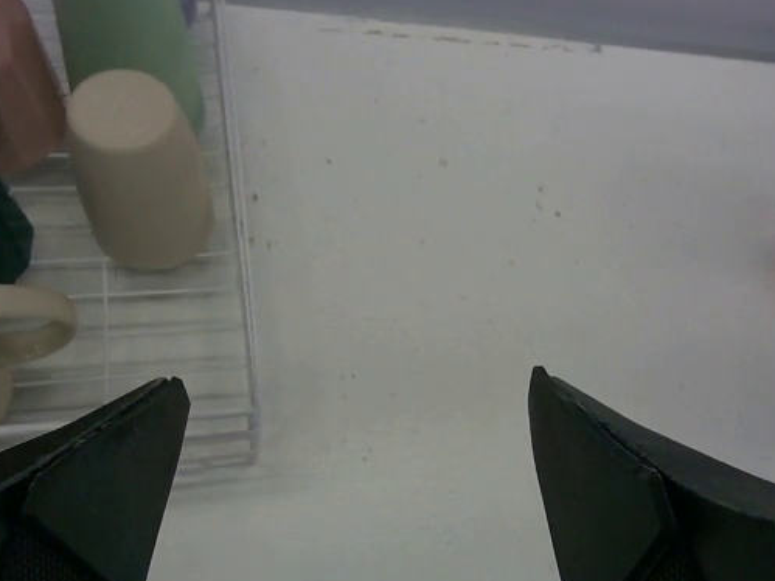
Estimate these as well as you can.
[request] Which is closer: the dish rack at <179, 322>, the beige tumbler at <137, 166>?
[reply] The beige tumbler.
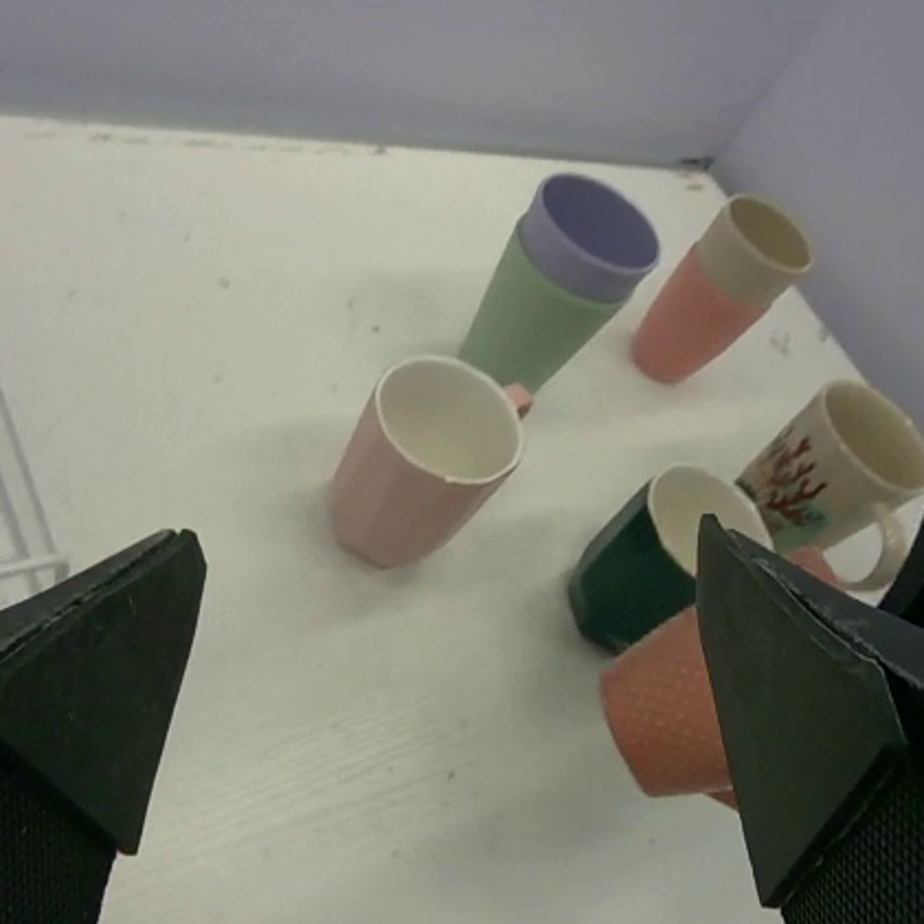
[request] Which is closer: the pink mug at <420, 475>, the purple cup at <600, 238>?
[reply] The pink mug.
